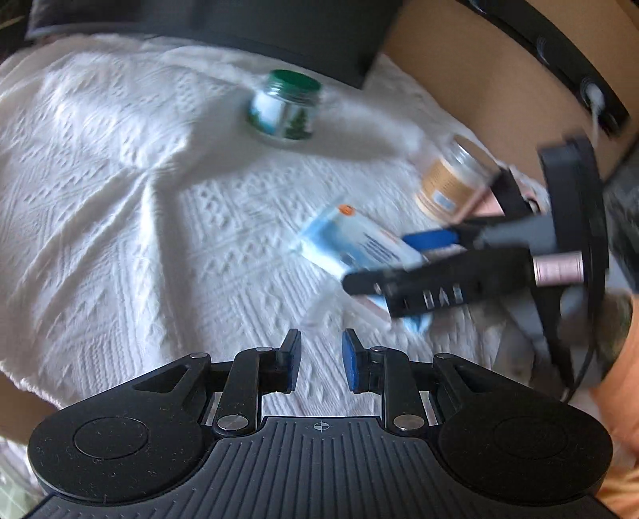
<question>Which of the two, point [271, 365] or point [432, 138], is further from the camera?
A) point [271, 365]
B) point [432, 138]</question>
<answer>B</answer>
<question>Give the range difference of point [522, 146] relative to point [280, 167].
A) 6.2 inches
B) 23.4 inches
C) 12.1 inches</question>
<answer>A</answer>
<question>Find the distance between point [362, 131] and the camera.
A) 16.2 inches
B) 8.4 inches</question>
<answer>A</answer>
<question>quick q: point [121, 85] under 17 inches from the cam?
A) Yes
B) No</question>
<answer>A</answer>
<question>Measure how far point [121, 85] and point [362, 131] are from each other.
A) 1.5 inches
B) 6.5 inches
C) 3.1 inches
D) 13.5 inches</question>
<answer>D</answer>
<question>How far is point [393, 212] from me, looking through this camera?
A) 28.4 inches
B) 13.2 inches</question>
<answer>B</answer>
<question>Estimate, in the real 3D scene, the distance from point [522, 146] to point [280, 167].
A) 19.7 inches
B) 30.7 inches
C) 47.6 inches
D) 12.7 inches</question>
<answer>A</answer>
